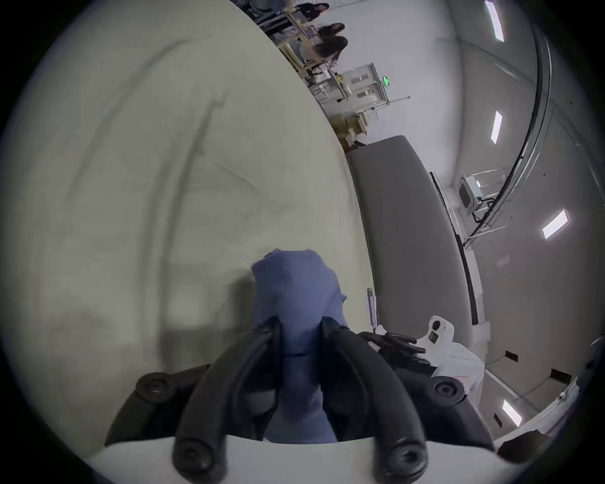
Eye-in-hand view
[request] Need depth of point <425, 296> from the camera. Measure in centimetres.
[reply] 72.1 centimetres.
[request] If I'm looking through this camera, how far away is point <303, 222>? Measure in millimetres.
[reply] 331 millimetres.
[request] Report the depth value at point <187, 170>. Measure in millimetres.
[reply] 138 millimetres.
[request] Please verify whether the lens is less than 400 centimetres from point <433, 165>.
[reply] No.
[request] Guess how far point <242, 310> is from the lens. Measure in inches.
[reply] 6.4 inches.
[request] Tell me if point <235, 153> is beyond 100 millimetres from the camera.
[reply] Yes.
